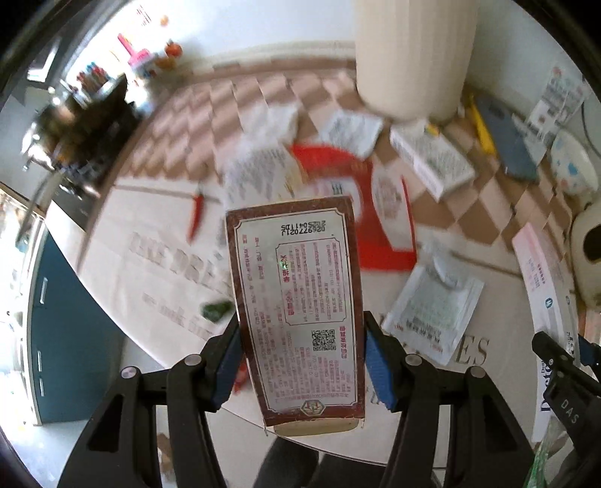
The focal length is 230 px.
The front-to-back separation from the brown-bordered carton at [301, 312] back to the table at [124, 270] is 21 centimetres.
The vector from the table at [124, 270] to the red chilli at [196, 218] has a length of 18 centimetres.
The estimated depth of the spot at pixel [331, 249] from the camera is 10 centimetres.
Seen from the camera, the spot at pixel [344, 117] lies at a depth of 30 centimetres.
